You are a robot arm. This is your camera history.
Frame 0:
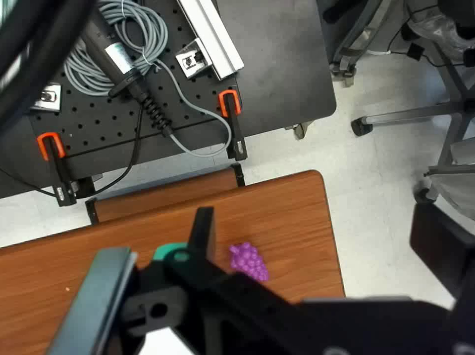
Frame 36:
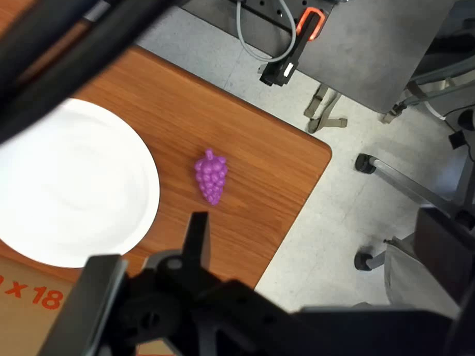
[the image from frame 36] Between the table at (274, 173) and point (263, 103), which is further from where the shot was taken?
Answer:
point (263, 103)
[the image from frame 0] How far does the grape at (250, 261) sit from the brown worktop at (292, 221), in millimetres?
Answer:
92 millimeters
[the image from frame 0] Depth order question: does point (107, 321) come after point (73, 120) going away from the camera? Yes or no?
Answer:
no
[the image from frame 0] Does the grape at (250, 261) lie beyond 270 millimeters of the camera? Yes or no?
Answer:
yes
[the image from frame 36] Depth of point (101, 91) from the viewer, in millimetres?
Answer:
495 millimeters
